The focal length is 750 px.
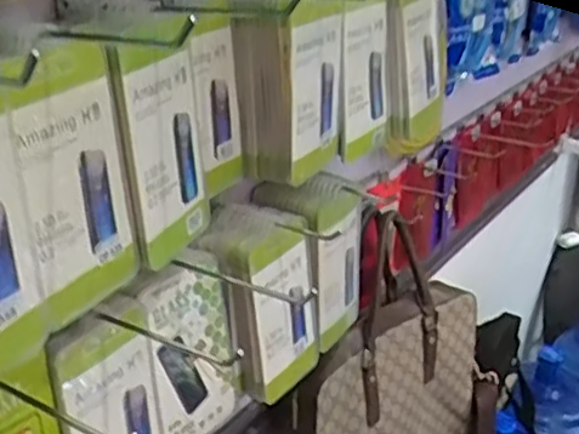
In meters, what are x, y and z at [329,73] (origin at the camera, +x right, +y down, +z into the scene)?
(0.037, -0.133, 0.695)

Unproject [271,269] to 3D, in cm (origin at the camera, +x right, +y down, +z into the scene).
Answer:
(-1.7, 4.9, 69.2)

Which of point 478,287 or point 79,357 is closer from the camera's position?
point 79,357

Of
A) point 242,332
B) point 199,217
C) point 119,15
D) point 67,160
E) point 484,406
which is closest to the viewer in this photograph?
point 67,160

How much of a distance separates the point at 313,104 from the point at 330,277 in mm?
190

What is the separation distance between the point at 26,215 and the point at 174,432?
293 millimetres

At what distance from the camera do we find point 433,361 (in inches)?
40.35

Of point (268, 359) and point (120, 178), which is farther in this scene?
point (268, 359)

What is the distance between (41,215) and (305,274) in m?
0.34

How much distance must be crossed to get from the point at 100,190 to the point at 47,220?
0.154 ft

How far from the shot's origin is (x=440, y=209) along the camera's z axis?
1.15 meters

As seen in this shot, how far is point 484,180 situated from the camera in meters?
1.30

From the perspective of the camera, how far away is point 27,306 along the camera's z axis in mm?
429

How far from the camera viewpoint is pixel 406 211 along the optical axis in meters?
1.08

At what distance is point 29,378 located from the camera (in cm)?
50.1

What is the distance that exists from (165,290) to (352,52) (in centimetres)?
29.6

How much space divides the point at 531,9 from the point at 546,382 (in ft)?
2.58

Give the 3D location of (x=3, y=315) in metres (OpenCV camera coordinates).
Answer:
(-0.158, 0.054, 0.414)

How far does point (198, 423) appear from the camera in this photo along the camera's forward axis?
0.66 meters

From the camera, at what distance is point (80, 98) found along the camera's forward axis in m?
0.45

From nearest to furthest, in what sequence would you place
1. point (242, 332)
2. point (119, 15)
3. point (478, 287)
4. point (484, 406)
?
point (119, 15) → point (242, 332) → point (484, 406) → point (478, 287)

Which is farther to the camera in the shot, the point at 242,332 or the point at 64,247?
the point at 242,332

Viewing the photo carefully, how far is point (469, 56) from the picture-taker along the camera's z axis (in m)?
1.21
